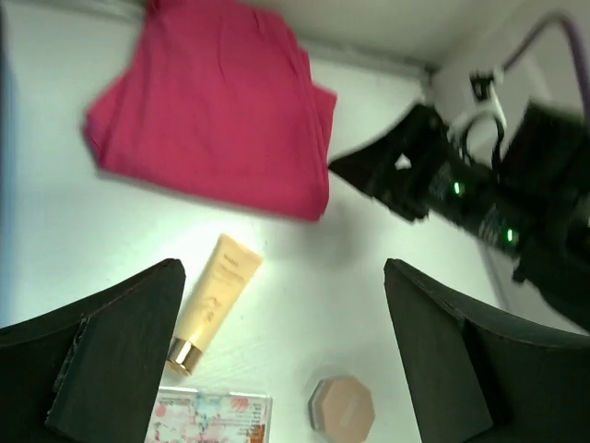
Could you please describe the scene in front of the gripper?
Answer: Several items lie on a pale, flat surface, including a folded reddish-pink cloth, a beige tube, a tan many-sided object and a flat item with a colourful print. On the right, a blurry black robotic device with small green lights and a cable reaches into view. Two dark gripper fingers frame the lower part of the picture.
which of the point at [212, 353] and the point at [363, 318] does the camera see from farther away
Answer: point at [363, 318]
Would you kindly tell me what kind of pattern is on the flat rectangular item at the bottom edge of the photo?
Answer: Small red, pink and teal printed designs
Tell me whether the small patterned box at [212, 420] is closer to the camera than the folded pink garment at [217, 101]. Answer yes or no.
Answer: Yes.
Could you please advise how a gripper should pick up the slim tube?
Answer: Close the fingers gently across its narrow sides, since squeezing too hard could dent it or push out its contents.
